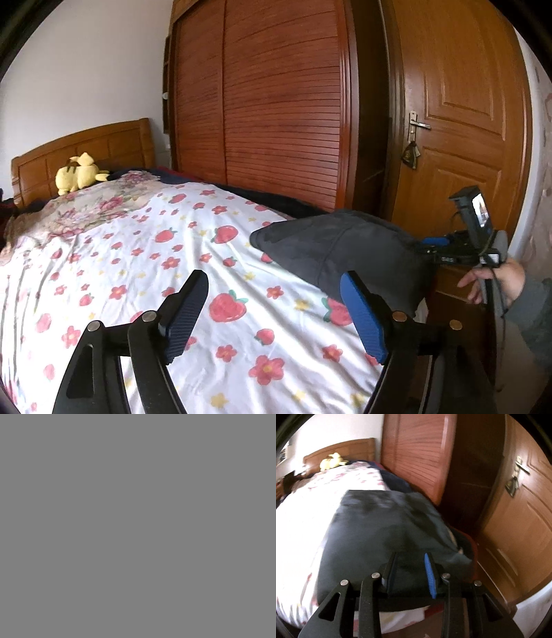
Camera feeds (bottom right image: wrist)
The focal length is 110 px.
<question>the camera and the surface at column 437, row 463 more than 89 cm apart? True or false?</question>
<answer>false</answer>
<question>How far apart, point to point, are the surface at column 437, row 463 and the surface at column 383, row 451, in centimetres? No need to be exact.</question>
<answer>126</answer>
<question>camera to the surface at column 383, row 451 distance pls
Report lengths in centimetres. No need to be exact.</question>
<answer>117</answer>
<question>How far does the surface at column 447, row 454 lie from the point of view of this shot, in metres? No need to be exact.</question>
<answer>0.32</answer>
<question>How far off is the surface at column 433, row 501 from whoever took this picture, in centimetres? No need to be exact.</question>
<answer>49</answer>
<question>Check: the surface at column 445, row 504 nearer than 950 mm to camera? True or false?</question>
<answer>true</answer>
